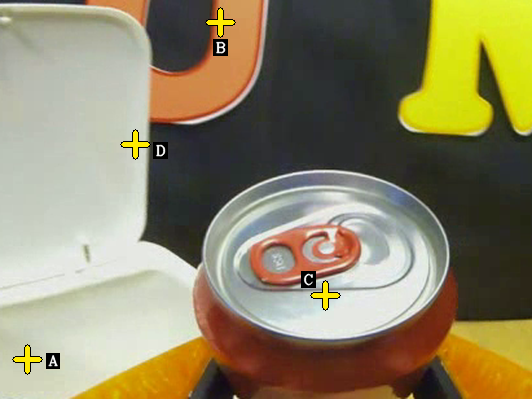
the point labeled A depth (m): 0.252
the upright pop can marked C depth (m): 0.093
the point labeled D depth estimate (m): 0.268
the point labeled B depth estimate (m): 0.472
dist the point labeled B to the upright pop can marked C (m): 0.473
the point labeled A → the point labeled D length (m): 0.201
